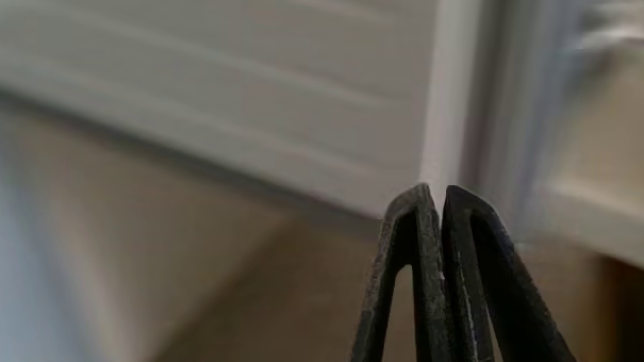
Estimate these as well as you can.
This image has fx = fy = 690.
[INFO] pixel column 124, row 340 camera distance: 118.8 centimetres
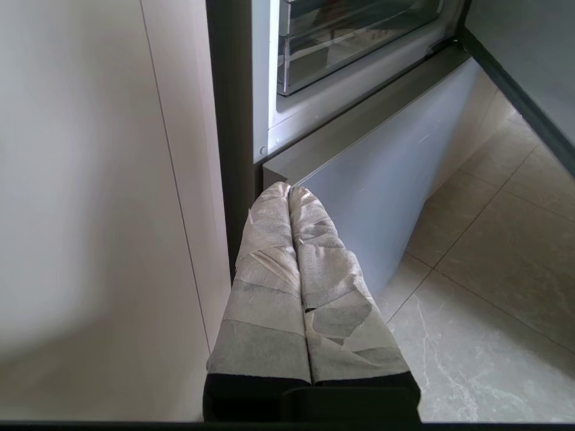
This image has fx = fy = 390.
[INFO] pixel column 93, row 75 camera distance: 28.4 centimetres
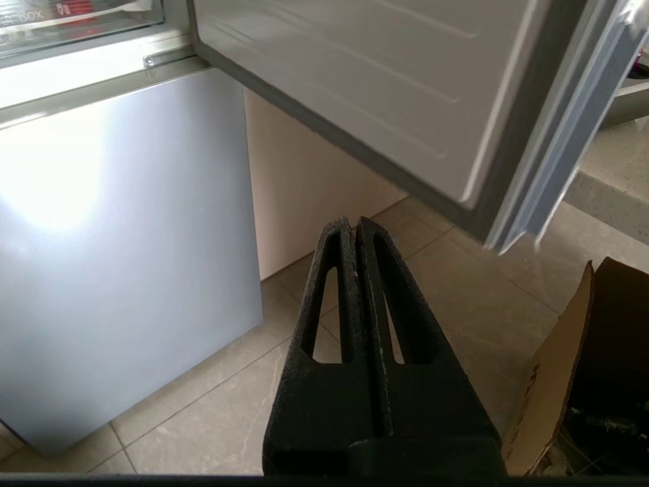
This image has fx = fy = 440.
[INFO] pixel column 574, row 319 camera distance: 94.3 centimetres
